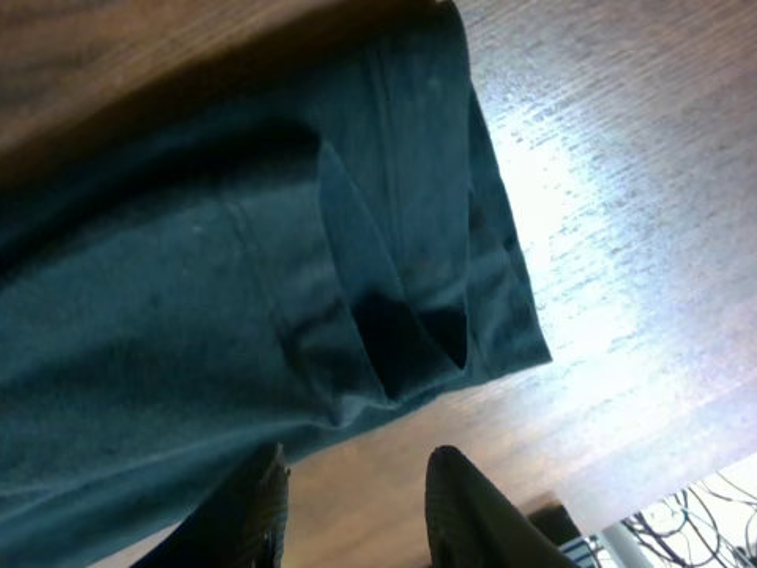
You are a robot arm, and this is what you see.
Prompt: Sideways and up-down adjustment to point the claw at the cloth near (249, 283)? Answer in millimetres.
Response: Left: 32 millimetres and up: 6 millimetres

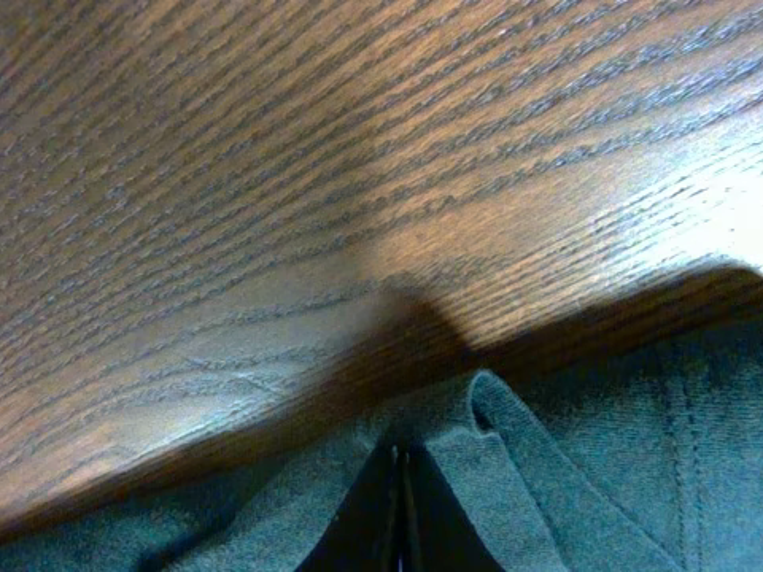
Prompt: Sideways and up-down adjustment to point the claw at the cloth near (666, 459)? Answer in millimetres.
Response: Right: 47 millimetres and up: 5 millimetres

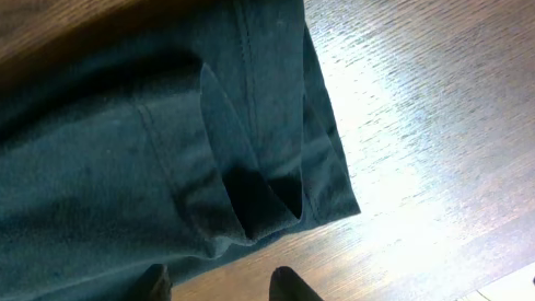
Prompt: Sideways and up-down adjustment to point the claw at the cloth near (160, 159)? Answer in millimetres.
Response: Left: 26 millimetres and up: 3 millimetres

